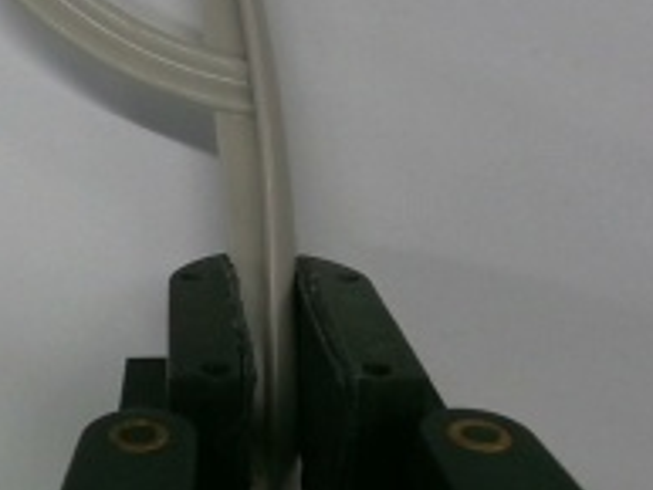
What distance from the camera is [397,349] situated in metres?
0.079

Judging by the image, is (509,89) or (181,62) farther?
(509,89)

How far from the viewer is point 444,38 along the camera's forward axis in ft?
0.410

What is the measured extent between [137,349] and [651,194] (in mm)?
83

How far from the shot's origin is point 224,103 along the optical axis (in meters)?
0.093

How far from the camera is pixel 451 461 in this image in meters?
0.068

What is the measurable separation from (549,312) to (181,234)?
0.191 feet

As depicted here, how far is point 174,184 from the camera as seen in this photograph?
0.304 ft

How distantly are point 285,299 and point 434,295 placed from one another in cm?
3.3

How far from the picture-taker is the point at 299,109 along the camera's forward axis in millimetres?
103

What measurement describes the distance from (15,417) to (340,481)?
4.4cm

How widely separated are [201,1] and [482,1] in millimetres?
51

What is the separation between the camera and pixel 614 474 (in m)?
0.112

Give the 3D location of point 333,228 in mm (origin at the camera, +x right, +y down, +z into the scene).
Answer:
(0, -2, 105)

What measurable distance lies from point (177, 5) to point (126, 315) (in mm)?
43

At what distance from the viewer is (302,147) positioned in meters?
0.104

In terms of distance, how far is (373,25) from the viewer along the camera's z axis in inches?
4.84

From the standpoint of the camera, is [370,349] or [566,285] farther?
[566,285]

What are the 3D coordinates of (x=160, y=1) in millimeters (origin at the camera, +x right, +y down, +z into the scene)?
(-23, -34, 100)

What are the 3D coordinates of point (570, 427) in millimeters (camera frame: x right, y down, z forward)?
(34, 27, 113)

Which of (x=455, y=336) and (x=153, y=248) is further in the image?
(x=455, y=336)
